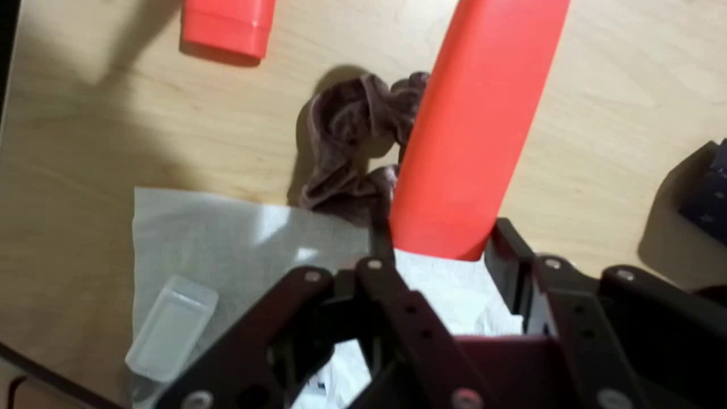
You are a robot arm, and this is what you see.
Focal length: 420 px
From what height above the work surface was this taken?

25.2 centimeters

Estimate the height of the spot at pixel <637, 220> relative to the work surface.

0.0 centimeters

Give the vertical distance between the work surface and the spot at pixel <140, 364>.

2.5 centimeters

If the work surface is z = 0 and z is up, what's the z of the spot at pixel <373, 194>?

2.0 centimeters

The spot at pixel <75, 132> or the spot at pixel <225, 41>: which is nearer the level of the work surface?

The spot at pixel <75, 132>

